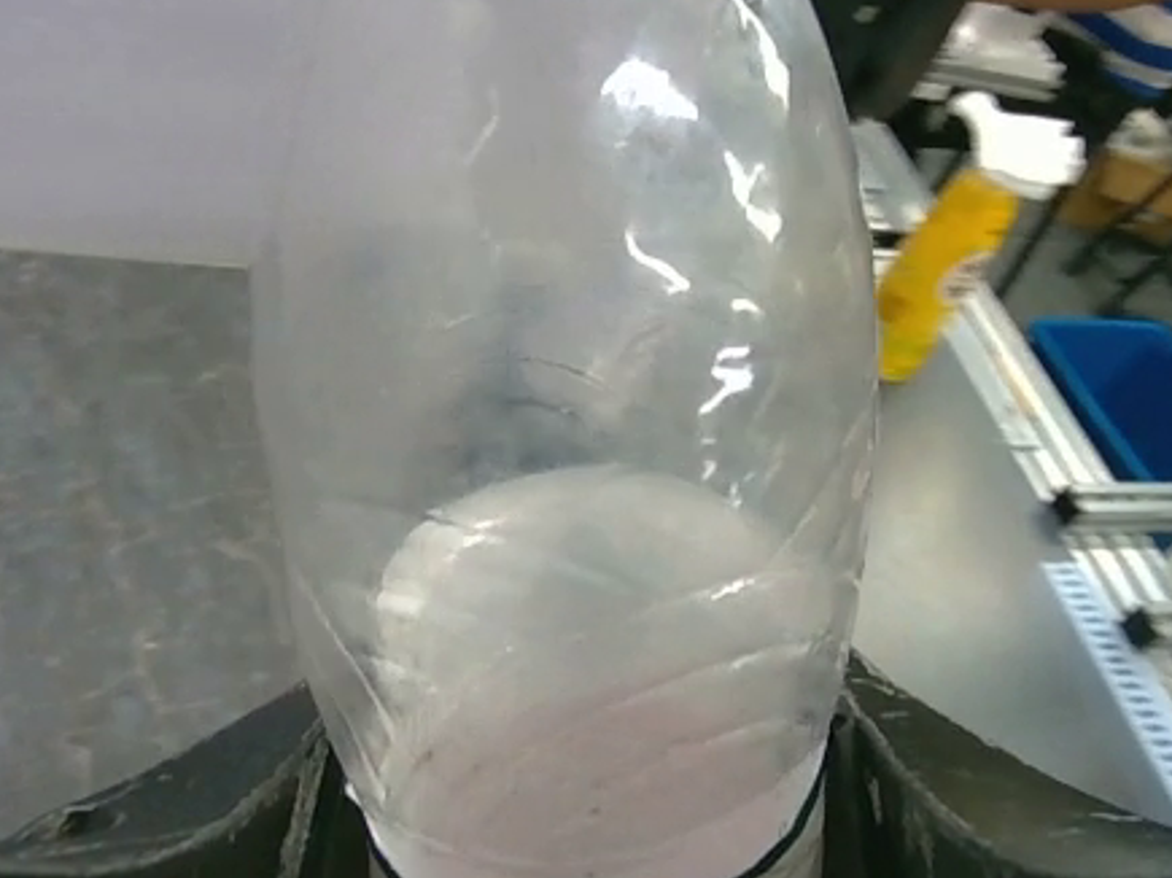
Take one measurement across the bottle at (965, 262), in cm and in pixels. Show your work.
Real size ≈ 19.9 cm
Endpoints: (928, 356), (1024, 116)
Size in pixels = √((1024 - 928)² + (356 - 116)²) = 258 px
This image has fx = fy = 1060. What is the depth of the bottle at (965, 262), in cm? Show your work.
Distance from the camera = focal length · real size / size in pixels = 1060 · 19.9 / 258 = 81.8 cm
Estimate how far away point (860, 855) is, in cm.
7.9
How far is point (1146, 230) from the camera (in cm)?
301.2
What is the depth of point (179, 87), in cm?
68.9
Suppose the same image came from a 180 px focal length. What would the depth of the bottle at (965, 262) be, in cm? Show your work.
Distance from the camera = focal length · real size / size in pixels = 180 · 19.9 / 258 = 13.9 cm
